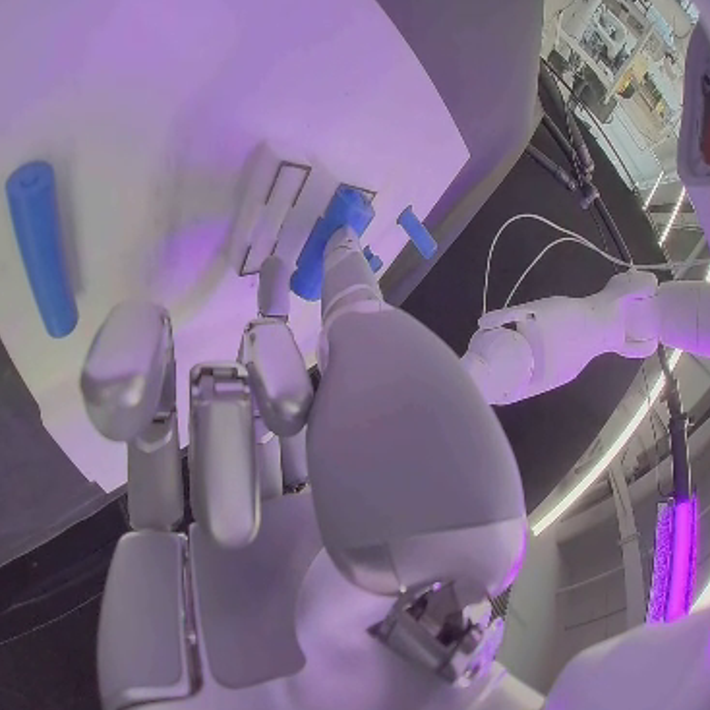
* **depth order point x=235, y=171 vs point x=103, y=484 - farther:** Point x=103, y=484.
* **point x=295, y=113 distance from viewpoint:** 88 mm.
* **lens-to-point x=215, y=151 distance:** 76 mm.
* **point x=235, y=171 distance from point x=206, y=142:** 19 mm.
